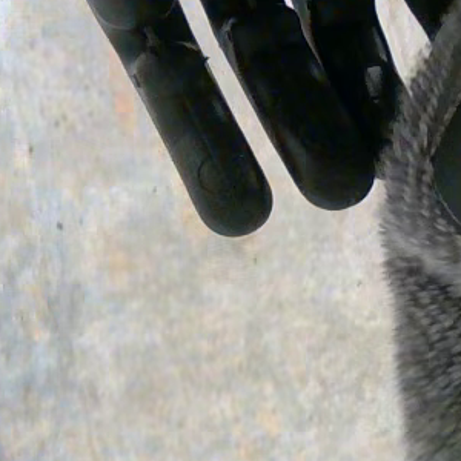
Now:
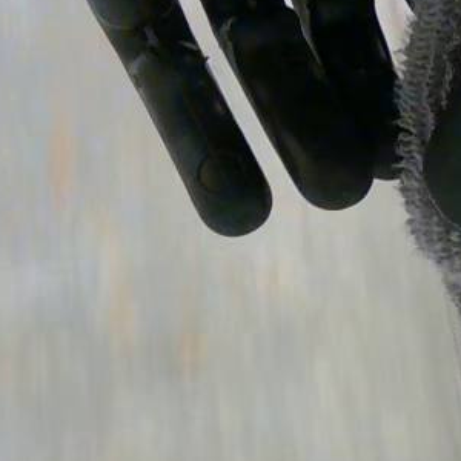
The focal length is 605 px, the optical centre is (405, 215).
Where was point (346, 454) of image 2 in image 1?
[372, 296]
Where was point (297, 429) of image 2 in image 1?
[334, 282]
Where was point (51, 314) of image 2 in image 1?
[141, 216]
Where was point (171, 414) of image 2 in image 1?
[241, 279]
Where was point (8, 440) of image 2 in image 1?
[130, 307]
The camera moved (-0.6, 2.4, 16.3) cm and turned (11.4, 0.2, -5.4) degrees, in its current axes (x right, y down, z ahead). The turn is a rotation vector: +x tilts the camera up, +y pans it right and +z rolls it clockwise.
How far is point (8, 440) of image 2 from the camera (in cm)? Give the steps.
In image 1: (130, 307)
Lens distortion: too large to triangulate
Depth ~ 47.9 cm
